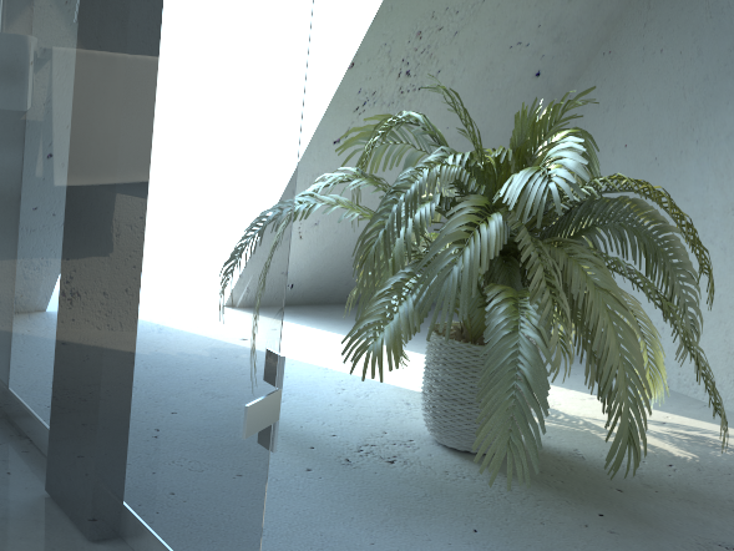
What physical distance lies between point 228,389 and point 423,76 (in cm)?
228

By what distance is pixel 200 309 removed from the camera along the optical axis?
4.22ft

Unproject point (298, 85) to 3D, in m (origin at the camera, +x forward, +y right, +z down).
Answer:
(1.44, -0.09, -0.25)

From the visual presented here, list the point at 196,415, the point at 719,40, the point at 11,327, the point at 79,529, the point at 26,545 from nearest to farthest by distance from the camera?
the point at 11,327
the point at 26,545
the point at 79,529
the point at 196,415
the point at 719,40

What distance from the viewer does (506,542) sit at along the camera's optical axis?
7.17ft

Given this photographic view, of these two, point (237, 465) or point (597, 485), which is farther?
point (597, 485)

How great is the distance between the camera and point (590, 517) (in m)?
2.37

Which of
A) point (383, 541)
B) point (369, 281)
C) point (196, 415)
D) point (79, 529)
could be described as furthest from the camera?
point (369, 281)

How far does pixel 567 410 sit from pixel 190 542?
6.46ft

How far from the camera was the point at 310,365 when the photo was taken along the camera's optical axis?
131 inches

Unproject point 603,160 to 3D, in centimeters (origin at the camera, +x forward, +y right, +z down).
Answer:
(375, 80, -39)

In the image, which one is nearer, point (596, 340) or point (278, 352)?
point (278, 352)

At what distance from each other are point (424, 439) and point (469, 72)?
1357 mm

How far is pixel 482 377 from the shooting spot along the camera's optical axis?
2160mm

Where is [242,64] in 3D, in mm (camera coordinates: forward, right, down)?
(1285, -147, -249)

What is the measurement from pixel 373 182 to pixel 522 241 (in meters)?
0.48

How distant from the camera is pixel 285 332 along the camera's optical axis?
12.3 feet

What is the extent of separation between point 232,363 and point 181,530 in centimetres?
21

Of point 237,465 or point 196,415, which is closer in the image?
point 196,415

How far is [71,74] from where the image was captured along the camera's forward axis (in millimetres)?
981

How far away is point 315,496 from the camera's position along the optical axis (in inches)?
90.7

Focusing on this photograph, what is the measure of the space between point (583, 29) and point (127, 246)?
9.23 ft

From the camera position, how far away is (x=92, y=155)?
3.39 feet
